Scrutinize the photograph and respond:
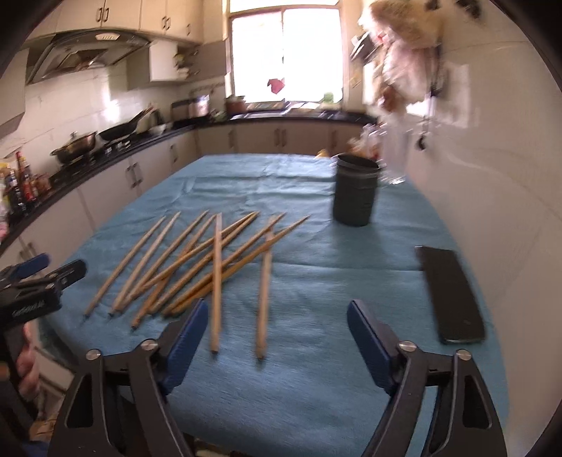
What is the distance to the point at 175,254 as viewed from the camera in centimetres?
28.5

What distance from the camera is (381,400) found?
4.90 inches

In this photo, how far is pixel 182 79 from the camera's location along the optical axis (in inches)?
60.60

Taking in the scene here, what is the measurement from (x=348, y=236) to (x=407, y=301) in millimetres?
135

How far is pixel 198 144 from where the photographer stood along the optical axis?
63.59 inches

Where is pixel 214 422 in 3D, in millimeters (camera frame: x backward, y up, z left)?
(-116, -136, 47)

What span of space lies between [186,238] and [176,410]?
249 millimetres

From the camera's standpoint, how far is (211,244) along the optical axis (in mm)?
295

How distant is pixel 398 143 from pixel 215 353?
0.57 m

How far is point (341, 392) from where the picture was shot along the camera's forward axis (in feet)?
0.45

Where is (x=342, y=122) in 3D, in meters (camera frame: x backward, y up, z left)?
(-1.300, 0.851, -0.467)

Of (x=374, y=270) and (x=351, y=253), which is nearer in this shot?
(x=374, y=270)

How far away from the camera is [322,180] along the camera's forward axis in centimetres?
48.5

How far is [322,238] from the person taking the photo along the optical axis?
0.31 metres

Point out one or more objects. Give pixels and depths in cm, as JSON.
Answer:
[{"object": "dark cylindrical holder", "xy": [355, 192], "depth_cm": 29.6}, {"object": "flat black phone", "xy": [451, 294], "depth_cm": 19.5}]

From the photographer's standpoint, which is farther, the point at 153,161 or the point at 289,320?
the point at 153,161

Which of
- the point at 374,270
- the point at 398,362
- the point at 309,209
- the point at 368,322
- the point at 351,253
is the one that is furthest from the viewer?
the point at 309,209

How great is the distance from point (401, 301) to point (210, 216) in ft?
1.05
